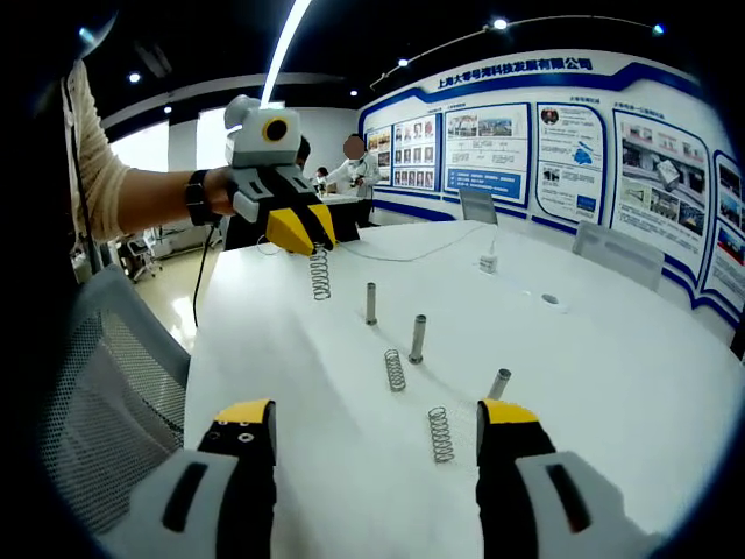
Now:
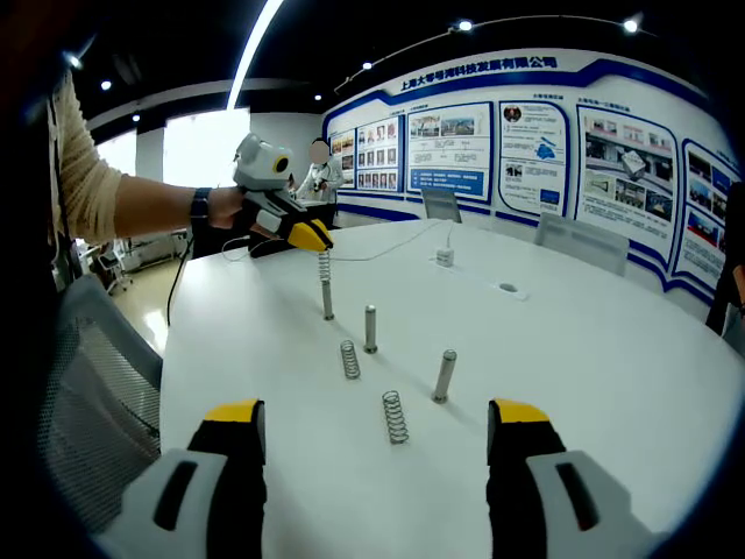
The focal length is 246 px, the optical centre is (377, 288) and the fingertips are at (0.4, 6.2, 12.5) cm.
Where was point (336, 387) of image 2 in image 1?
[379, 398]
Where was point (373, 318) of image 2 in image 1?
[422, 326]
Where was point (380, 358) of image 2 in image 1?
[424, 369]
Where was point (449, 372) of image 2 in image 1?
[501, 389]
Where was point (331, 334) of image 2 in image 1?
[373, 340]
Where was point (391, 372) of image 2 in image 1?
[437, 385]
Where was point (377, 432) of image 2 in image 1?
[421, 450]
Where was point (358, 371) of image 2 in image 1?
[403, 383]
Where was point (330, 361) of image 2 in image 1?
[372, 369]
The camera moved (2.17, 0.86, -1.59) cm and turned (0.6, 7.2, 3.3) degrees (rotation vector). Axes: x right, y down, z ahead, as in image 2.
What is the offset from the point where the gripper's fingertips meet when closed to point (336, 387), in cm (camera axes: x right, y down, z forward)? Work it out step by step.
Same point in image 1: (379, 398)
Lens distortion: too large to triangulate
Depth by eye ~ 23.1 cm
Right of the camera ~ -4.1 cm
Down from the camera ~ 9.9 cm
From the fingertips = (right, down, depth) - fingertips = (-4.1, 9.9, 23.1) - (0.4, 6.2, 12.5) = (-4.5, 3.7, 10.6) cm
Between the fingers? no
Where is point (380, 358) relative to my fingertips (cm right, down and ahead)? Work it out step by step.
Same point in image 1: (424, 369)
Lens distortion: too large to triangulate
Depth by eye ~ 27.5 cm
Right of the camera ~ 0.3 cm
Down from the camera ~ 8.0 cm
From the fingertips = (right, down, depth) - fingertips = (0.3, 8.0, 27.5) - (0.4, 6.2, 12.5) = (-0.1, 1.8, 15.0) cm
Between the fingers? no
